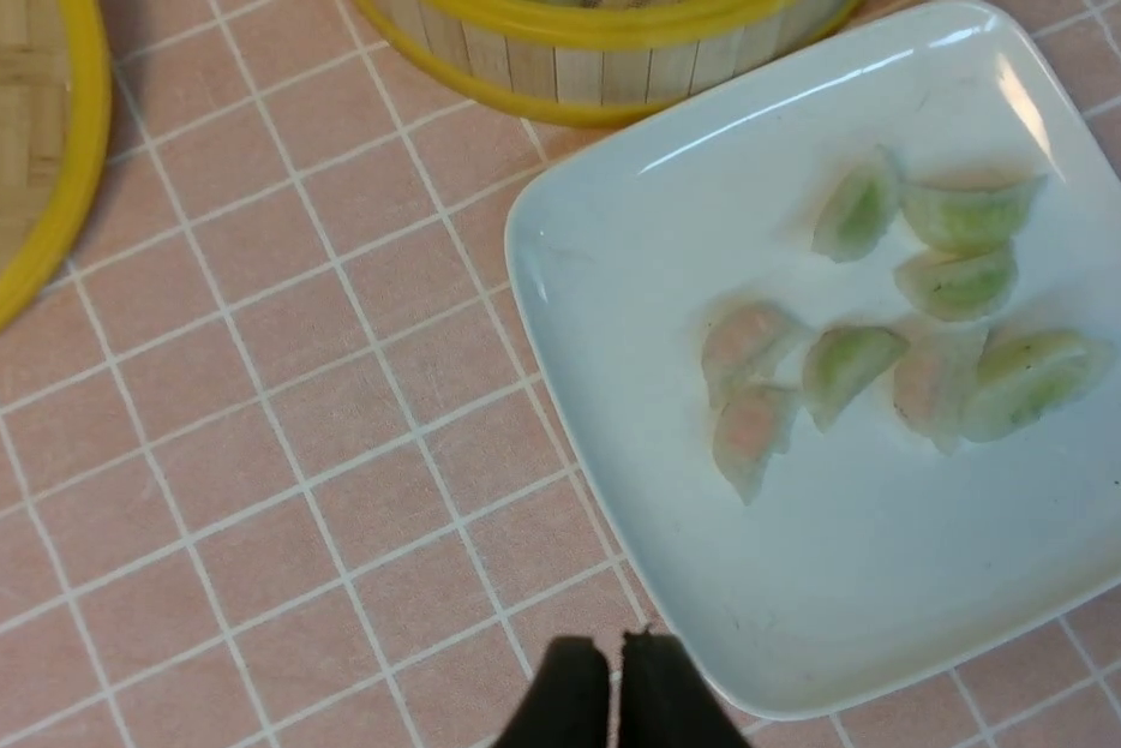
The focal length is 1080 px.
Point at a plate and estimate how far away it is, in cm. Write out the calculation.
Pixel: (904, 554)
Opposite edges: (728, 84), (1018, 633)
Size in the image = √((1018 - 728)² + (633 - 84)²) = 621 px
Actual size ≈ 23.6 cm
Depth = focal length · actual size / size in the image = 1080 · 23.6 / 621 = 41.0 cm
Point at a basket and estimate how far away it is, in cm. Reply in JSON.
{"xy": [563, 61], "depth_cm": 39.9}
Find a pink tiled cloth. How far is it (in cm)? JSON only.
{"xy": [216, 542], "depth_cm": 41.4}
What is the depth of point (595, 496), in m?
0.40
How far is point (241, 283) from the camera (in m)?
0.43
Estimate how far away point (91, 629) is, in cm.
40.7
